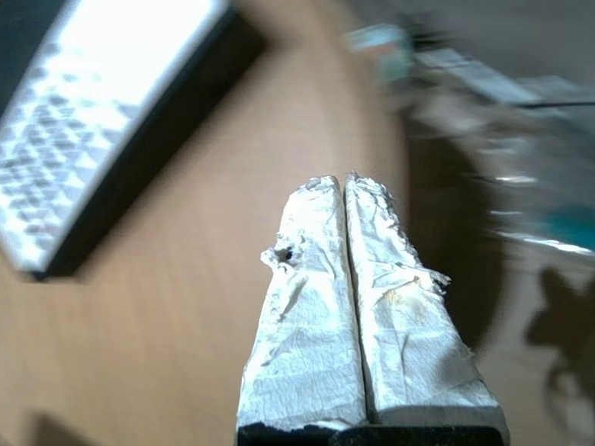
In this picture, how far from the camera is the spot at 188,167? Its depth is about 29.5 centimeters.
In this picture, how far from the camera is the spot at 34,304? Its depth is about 35.2 centimeters.
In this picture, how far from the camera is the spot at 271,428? Its depth is about 6.8 centimeters.
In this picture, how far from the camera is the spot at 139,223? Its depth is about 31.1 centimeters.
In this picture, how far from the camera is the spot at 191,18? Its depth is about 23.7 centimeters.
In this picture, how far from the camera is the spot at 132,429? Its depth is about 30.7 centimeters.
